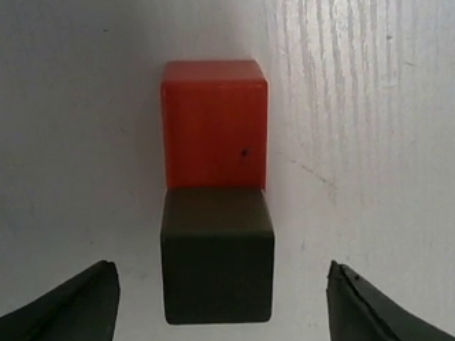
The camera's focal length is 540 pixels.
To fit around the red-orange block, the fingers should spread 0.03 m.
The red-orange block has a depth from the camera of 0.15 m.
